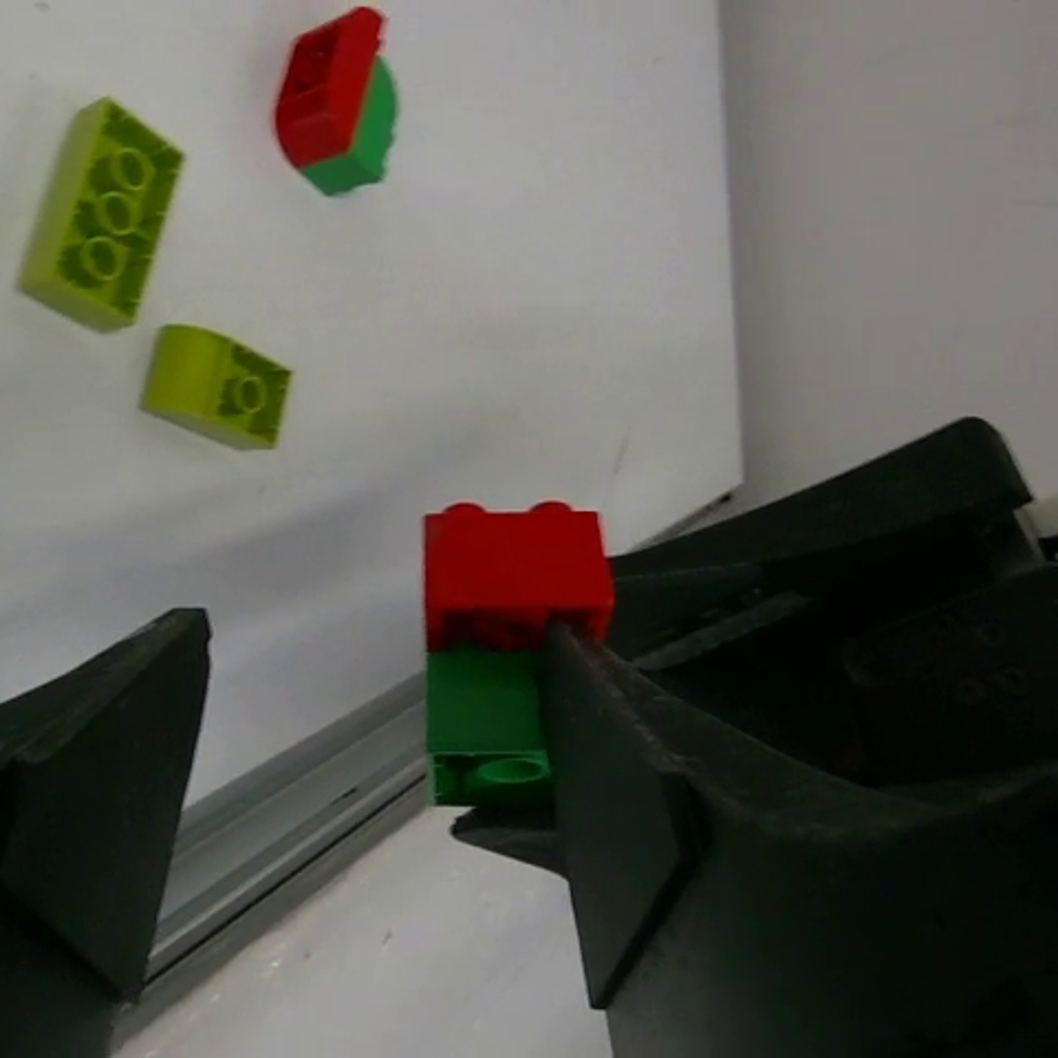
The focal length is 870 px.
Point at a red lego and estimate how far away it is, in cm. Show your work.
Position in the image: (503, 571)
Edges: (423, 578), (608, 573)
Size in the image = √((608 - 423)² + (578 - 573)²) = 185 px
Real size ≈ 3.1 cm
Distance = focal length · real size / size in the image = 870 · 3.1 / 185 = 14.6 cm
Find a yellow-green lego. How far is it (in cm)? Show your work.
Position in the image: (117, 170)
Edges: (71, 315), (136, 119)
Size in the image = √((136 - 71)² + (315 - 119)²) = 206 px
Real size ≈ 6.7 cm
Distance = focal length · real size / size in the image = 870 · 6.7 / 206 = 28.3 cm
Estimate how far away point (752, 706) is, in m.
0.210
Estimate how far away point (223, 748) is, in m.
0.338
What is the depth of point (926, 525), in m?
0.177
